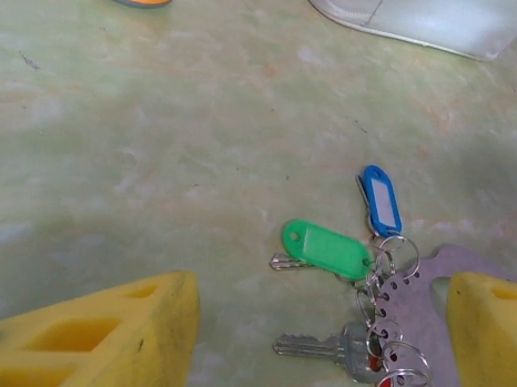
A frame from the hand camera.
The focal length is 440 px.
Q1. The blue tag located at (385,219) or the bare silver key located at (345,348): which one is nearer the camera?
A1. The bare silver key sits closer.

Q2. Planning a pinch grasp on the green-tagged key located at (321,246): how wide is it? Round it.
A2. The green-tagged key located at (321,246): about 2 centimetres.

Q3. what depth is the green-tagged key located at (321,246) at
Round it.
A3. 21 centimetres from the camera.

Q4. How long is the green-tagged key located at (321,246) at its longest point? Round it.
A4. About 5 centimetres, I think.

